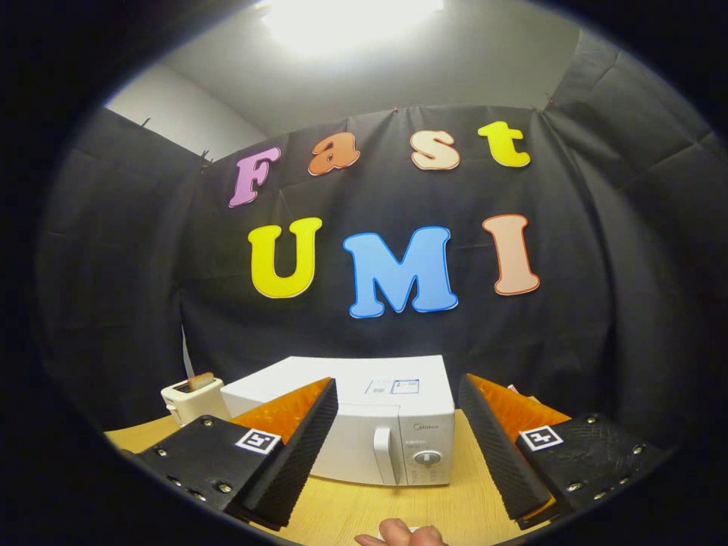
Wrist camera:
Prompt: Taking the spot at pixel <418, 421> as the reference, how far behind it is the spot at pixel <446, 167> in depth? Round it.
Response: Close to 50 cm.

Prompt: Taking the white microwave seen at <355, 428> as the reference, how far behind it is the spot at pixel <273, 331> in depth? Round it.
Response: Close to 56 cm.

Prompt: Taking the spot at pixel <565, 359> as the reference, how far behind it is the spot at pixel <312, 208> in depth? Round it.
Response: Close to 36 cm.

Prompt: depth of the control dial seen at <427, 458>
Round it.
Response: Maybe 24 cm.

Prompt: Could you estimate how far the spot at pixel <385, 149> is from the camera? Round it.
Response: That's 84 cm.

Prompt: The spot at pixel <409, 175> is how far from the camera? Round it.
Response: Its depth is about 79 cm.

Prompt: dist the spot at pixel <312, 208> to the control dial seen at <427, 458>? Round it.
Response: Approximately 89 cm.

